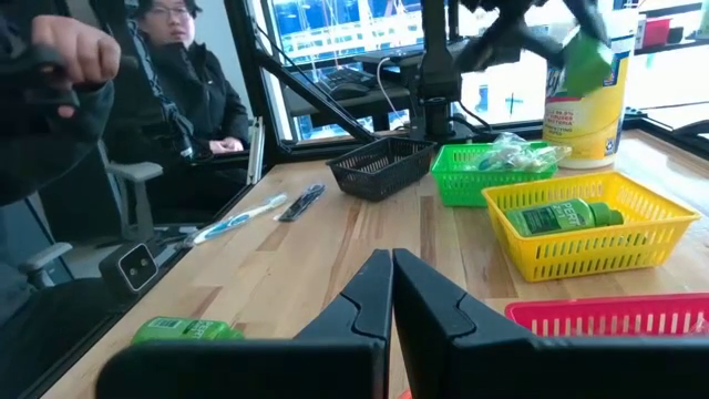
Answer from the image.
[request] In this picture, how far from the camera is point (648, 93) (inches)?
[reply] 106.0 inches
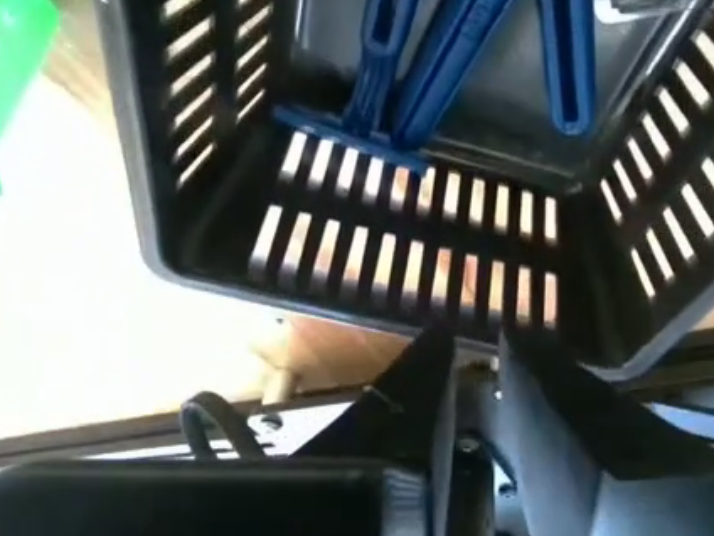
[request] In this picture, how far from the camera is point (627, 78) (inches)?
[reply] 4.9 inches
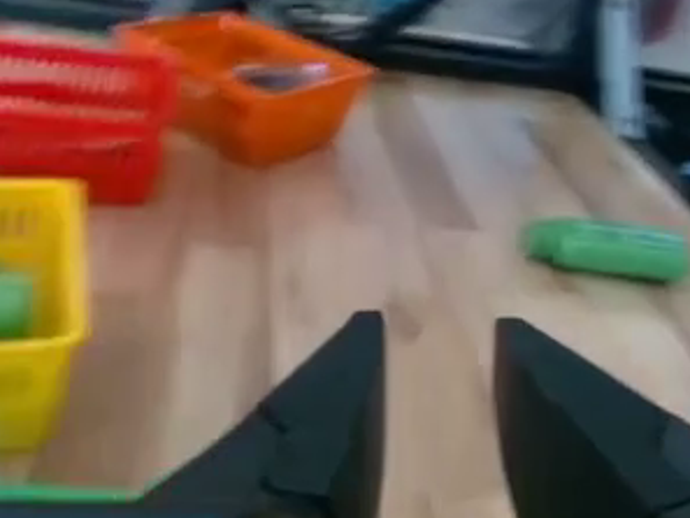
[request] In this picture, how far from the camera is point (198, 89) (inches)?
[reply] 20.1 inches
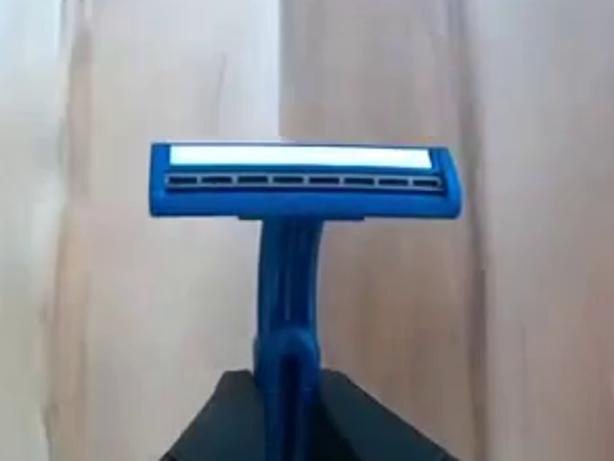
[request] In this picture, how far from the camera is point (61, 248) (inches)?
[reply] 5.9 inches
